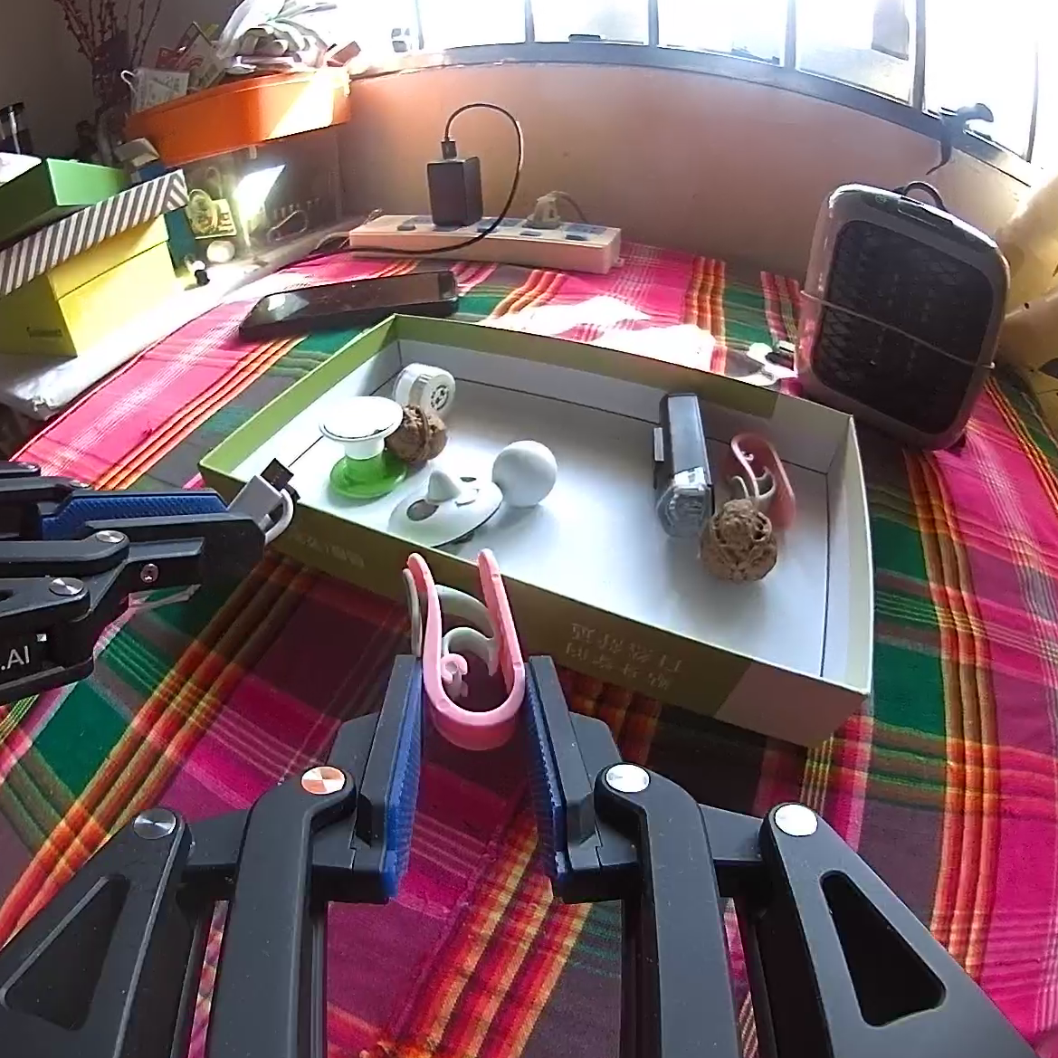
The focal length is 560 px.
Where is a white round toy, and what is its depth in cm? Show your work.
Position in the image: (523, 471)
Edge pixels: (509, 445), (542, 499)
Apparent span = √((542 − 509)² + (499 − 445)²) = 63 px
Physical span ≈ 2.4 cm
Distance = focal length × physical span ÷ apparent span = 560 × 2.4 ÷ 63 = 21.3 cm
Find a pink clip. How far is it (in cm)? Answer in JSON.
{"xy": [468, 728], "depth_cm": 10.4}
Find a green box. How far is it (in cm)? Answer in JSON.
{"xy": [55, 189], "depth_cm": 27.3}
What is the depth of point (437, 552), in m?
0.16
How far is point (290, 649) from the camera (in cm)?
18.4
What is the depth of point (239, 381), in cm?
32.7
